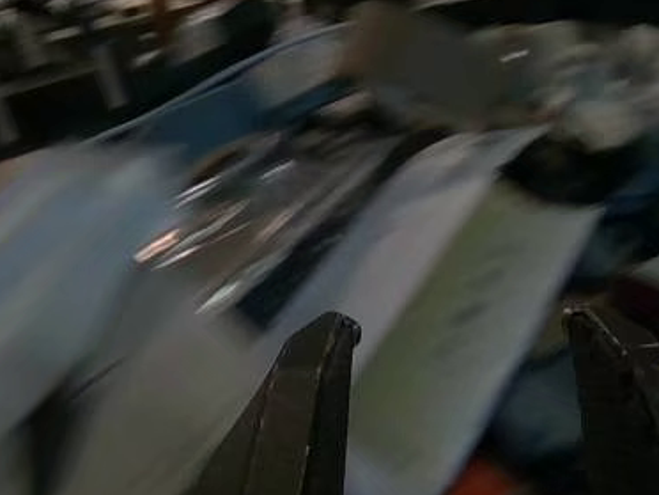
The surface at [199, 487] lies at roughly 3 in from the camera.
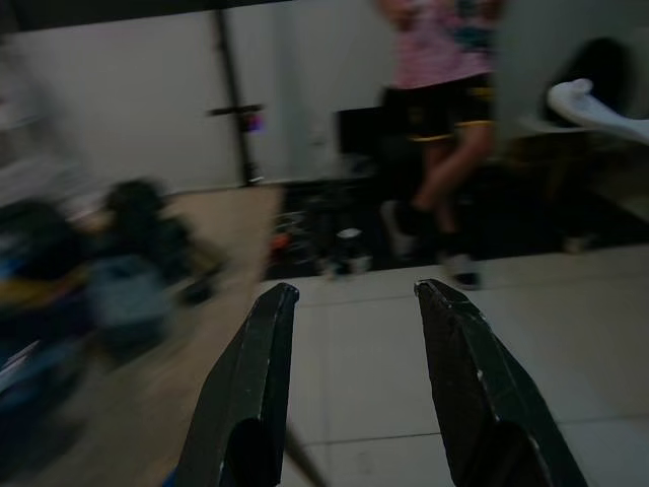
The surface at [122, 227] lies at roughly 16 in from the camera.
